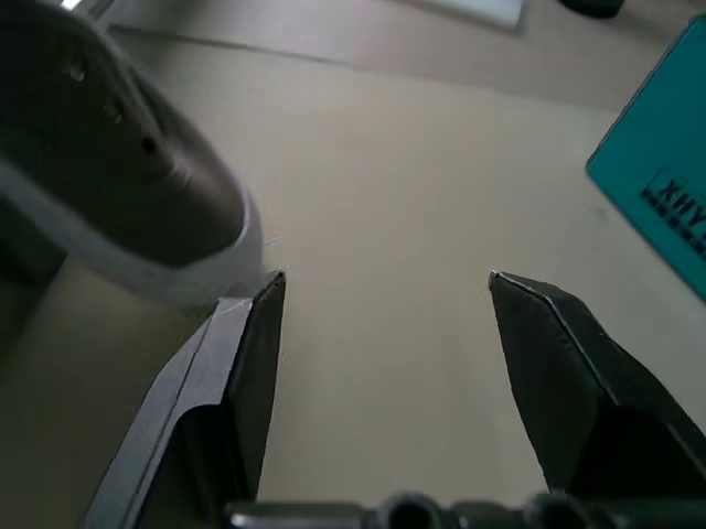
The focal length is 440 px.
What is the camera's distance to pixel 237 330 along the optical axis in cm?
7.1

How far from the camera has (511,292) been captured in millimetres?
94

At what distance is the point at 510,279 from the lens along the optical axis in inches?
3.76

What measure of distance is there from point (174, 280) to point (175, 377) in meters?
0.07

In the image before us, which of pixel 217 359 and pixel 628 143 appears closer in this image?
pixel 217 359

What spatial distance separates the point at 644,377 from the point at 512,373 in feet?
0.10

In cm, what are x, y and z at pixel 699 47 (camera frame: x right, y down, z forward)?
(17.2, -10.8, 21.1)

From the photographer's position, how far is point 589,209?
0.27 meters

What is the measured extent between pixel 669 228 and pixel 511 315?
0.21 m

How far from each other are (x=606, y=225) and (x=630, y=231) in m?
0.01

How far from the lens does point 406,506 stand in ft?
0.19

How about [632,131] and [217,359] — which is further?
[632,131]

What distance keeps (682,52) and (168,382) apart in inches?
11.04

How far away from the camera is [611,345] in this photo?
68mm

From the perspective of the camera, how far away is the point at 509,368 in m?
0.09

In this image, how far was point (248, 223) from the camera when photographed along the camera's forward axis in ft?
0.48

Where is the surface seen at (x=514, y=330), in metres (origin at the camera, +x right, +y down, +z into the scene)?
(0.035, 0.014, 0.092)

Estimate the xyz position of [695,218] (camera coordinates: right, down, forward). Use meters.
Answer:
(0.183, -0.025, 0.226)

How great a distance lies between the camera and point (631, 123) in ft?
0.82

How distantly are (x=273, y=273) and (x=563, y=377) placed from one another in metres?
0.07

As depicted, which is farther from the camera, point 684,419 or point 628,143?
point 628,143
